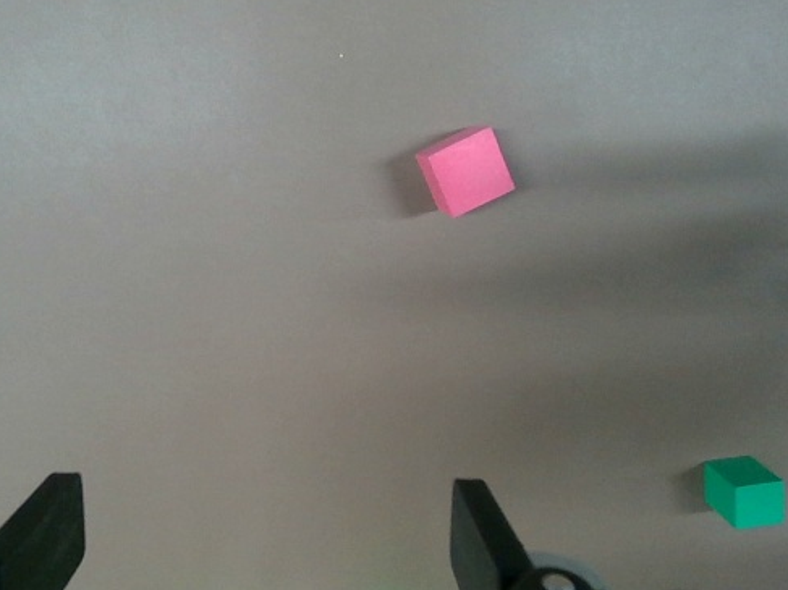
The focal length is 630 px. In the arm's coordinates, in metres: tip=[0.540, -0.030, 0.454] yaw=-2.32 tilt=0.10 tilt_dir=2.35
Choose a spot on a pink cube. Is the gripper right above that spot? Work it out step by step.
Pink cube: pixel (466, 172)
Where the gripper would land: (298, 251)
Offset right in the picture ≈ 0.148 m
Offset up in the picture ≈ 0.075 m
Picture right, in the arm's axes = (cos(yaw), sin(yaw)) = (cos(-2.32), sin(-2.32)) = (-0.681, -0.732)
Picture up, in the arm's axes = (-sin(yaw), cos(yaw)) = (0.732, -0.681)
Move = offset right · picture right + offset up · picture up = 0.148 · (-0.681, -0.732) + 0.075 · (0.732, -0.681) = (-0.046, -0.159) m
New position = tip + move = (0.540, -0.030) + (-0.046, -0.159) = (0.494, -0.189) m
Length of the move = √((-0.046)² + (-0.159)²) = 0.166 m
Lined up (within 0.02 m)? 0.166 ≥ 0.02, so no
